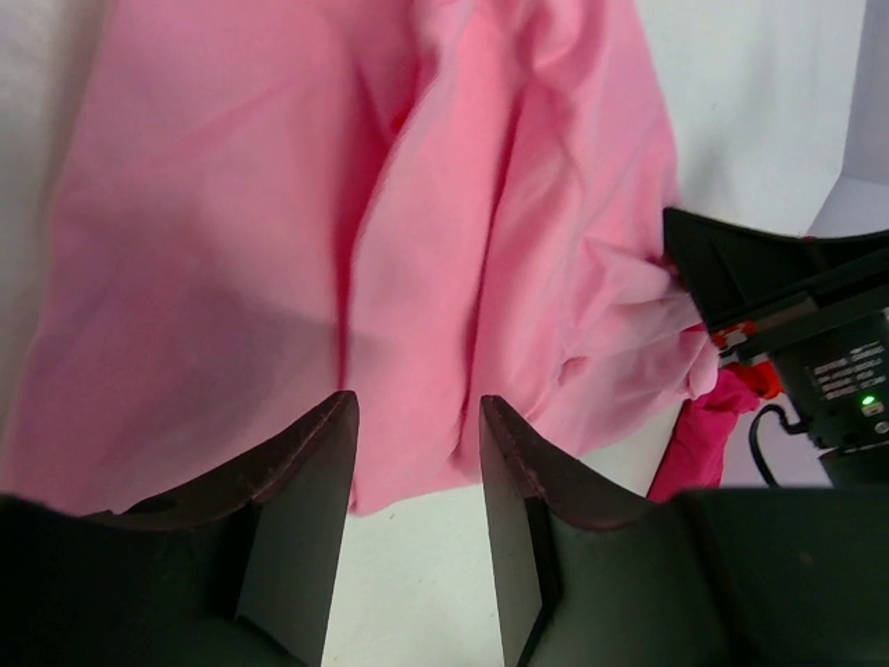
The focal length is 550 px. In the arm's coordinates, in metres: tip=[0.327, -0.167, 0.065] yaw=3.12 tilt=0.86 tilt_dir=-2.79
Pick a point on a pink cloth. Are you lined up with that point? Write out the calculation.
Pink cloth: at (391, 200)
Where the gripper would land if lowered straight down: (330, 347)
Error right in the image ≈ 0.020 m
Error up in the image ≈ 0.044 m
Image right, in the arm's axes = (cos(yaw), sin(yaw)) = (cos(3.12), sin(3.12)) = (-1.000, 0.022)
Image up, in the arm's axes = (-sin(yaw), cos(yaw)) = (-0.022, -1.000)
Move = error right × image right + error up × image up = 0.020 × (-1.000, 0.022) + 0.044 × (-0.022, -1.000) = (-0.021, -0.044) m
Goal = tip + move = (0.327, -0.167) + (-0.021, -0.044) = (0.306, -0.211) m
Length of the move = √((-0.021)² + (-0.044)²) = 0.049 m
Lined up (within 0.02 m)? 0.049 ≥ 0.02, so no
